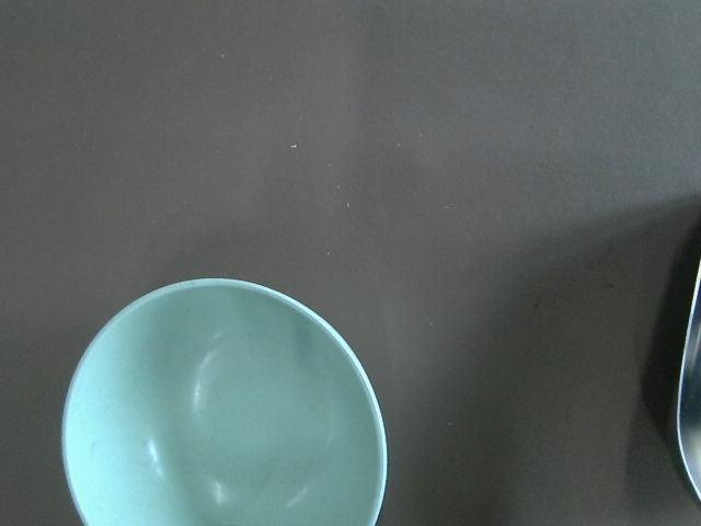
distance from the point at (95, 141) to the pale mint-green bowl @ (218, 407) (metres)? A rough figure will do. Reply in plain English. The actual distance between the point at (95, 141) and the pale mint-green bowl @ (218, 407) is close to 0.15 metres.
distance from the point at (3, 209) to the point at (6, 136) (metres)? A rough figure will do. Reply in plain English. The actual distance between the point at (3, 209) and the point at (6, 136) is close to 0.04 metres.
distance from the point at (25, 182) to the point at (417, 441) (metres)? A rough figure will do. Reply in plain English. The actual distance between the point at (25, 182) and the point at (417, 441) is close to 0.25 metres.
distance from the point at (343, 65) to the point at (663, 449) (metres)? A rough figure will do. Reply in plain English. The actual distance between the point at (343, 65) and the point at (663, 449) is close to 0.23 metres.
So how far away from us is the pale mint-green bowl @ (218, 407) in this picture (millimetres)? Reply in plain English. The pale mint-green bowl @ (218, 407) lies at roughly 251 millimetres from the camera.
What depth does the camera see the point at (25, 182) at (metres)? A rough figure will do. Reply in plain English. Looking through the camera, the point at (25, 182) is about 0.27 metres away.
